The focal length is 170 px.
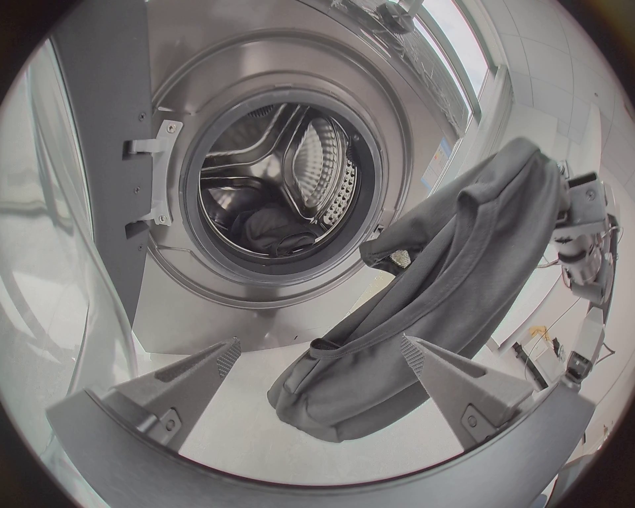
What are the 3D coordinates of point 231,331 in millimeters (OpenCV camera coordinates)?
(-201, 184, 357)

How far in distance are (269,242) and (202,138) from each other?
22.1 centimetres

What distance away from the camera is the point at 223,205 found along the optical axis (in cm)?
45.5

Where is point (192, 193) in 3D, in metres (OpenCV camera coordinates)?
(-0.152, -0.073, 0.176)

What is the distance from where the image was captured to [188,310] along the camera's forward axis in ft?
0.88

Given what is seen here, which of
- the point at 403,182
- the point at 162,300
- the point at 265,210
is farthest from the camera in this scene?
the point at 265,210

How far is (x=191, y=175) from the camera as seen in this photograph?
162 millimetres

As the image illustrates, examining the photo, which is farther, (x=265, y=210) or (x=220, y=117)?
(x=265, y=210)

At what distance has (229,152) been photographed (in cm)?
38.0

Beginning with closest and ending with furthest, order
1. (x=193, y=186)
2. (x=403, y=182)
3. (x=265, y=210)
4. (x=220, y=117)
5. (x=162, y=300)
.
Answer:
(x=220, y=117)
(x=193, y=186)
(x=162, y=300)
(x=403, y=182)
(x=265, y=210)

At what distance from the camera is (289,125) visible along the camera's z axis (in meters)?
0.39

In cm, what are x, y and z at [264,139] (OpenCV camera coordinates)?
(-14.0, -30.0, 39.0)

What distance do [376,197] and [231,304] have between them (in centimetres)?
34.0

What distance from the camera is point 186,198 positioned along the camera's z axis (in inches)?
6.87

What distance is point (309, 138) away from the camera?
440 mm

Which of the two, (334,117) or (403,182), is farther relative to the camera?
(403,182)

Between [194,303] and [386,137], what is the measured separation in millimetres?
434

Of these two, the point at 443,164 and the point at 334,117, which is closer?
the point at 334,117

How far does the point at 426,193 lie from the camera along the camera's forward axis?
1.123ft

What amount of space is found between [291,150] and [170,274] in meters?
0.42

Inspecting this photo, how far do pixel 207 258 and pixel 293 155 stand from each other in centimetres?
36.8

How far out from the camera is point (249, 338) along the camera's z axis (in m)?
0.40

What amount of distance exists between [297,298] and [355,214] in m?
0.22
